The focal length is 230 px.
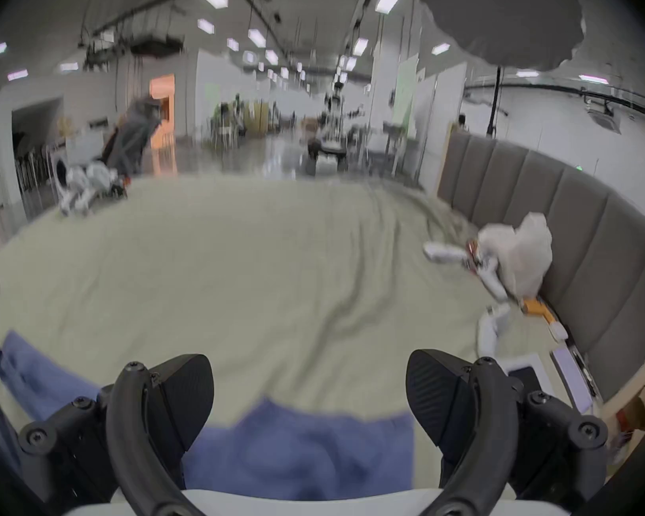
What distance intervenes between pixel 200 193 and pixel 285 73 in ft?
23.054

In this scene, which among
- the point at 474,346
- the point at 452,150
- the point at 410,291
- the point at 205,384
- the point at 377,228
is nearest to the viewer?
the point at 205,384

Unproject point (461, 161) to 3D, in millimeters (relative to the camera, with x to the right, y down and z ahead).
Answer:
(606, -410, 794)

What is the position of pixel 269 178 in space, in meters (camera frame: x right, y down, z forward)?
(-0.236, -0.355, 0.947)

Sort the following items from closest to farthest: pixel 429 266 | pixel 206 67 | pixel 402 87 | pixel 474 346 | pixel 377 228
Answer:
pixel 474 346
pixel 429 266
pixel 377 228
pixel 402 87
pixel 206 67

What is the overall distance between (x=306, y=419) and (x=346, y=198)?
2.375ft

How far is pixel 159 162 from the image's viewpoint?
357.8cm

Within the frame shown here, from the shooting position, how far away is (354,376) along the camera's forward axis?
26.7 cm

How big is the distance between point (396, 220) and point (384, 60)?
593.6 centimetres

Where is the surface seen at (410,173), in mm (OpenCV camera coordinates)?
(1516, -1434, 3497)

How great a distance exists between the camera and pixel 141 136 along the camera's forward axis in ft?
3.668

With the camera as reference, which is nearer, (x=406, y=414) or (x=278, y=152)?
(x=406, y=414)

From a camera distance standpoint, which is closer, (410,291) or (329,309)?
(329,309)

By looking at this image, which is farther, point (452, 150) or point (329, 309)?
point (452, 150)

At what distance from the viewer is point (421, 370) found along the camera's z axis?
0.089 metres

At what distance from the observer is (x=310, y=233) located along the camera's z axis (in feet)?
1.840

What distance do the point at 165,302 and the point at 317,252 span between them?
32.2cm

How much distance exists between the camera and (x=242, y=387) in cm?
23.3

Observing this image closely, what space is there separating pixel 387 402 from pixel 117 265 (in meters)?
0.568

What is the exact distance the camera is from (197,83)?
14.603 feet

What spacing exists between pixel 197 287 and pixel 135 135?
160.6cm

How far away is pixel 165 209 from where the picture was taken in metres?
0.603

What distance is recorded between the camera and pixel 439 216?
73.8 centimetres
